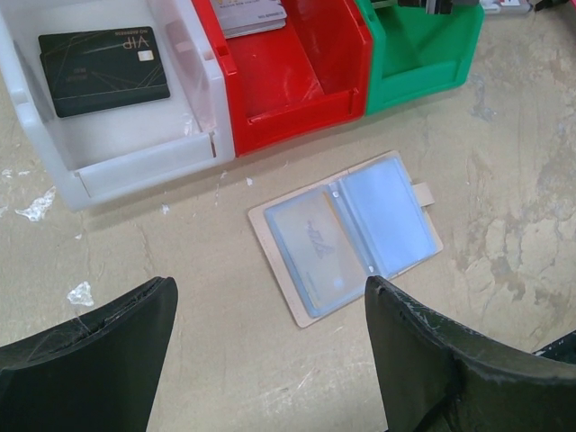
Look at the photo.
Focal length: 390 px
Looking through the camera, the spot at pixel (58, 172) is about 23.4 centimetres away.
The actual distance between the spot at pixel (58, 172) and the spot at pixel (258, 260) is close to 15.4 centimetres.
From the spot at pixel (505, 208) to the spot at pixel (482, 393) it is 38.9 centimetres.
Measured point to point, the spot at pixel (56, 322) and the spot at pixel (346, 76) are 28.6 centimetres apart.
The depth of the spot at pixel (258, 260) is 31.3 centimetres.
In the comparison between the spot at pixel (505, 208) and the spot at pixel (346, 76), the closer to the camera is the spot at pixel (346, 76).
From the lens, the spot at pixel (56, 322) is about 26.3 centimetres away.
